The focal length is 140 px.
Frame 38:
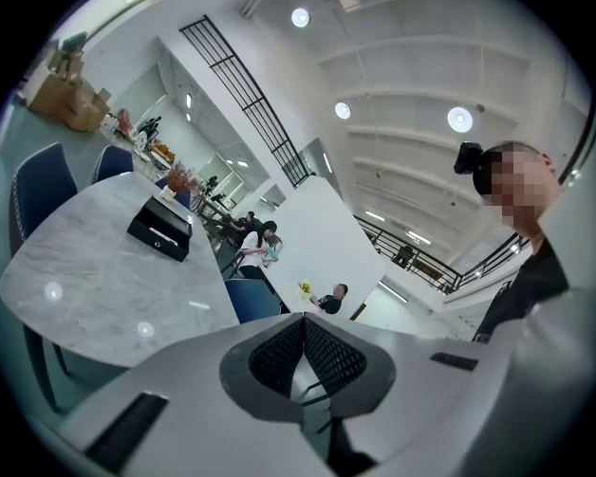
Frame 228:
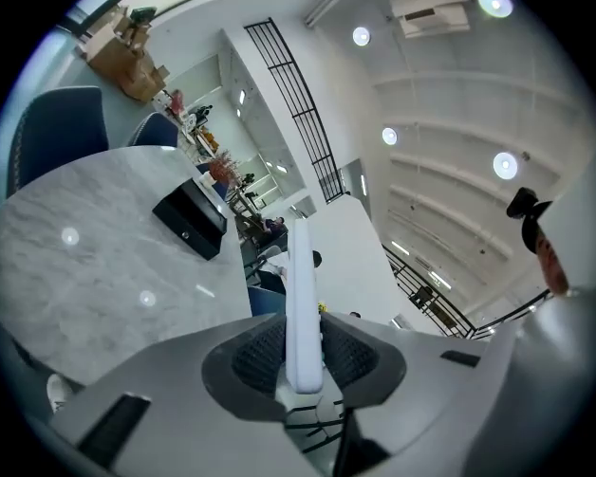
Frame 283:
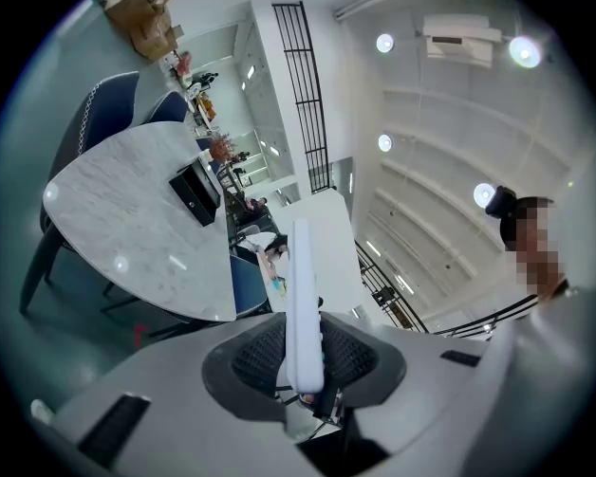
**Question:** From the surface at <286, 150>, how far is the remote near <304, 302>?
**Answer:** Around 4.8 metres, point to point.

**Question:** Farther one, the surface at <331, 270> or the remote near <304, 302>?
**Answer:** The surface at <331, 270>, by depth.

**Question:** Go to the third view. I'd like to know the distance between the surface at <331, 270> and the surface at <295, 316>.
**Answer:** roughly 3.1 metres

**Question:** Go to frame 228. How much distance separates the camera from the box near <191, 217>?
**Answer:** Approximately 0.5 metres.

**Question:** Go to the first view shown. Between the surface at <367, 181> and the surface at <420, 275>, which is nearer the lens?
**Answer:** The surface at <420, 275> is nearer.

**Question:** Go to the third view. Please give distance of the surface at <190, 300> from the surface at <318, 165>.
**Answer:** Roughly 5.0 metres in a straight line.

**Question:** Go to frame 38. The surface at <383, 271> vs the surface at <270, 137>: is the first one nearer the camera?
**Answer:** Yes

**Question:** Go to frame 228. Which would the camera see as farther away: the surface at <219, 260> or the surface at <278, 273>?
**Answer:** It would be the surface at <278, 273>.

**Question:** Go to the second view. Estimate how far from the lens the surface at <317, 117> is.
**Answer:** I'd say 3.3 metres.

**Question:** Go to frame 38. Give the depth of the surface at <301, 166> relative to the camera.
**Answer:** 4.8 metres.

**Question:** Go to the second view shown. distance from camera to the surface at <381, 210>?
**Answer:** 5.9 metres or so.

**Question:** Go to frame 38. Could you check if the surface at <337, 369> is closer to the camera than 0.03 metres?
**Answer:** No

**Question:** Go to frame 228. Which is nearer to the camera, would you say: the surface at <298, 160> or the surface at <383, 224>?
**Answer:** I'd say the surface at <298, 160>.

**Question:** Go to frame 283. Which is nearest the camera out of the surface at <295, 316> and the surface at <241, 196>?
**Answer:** That's the surface at <295, 316>.

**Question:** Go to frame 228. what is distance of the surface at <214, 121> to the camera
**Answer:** That's 4.1 metres.

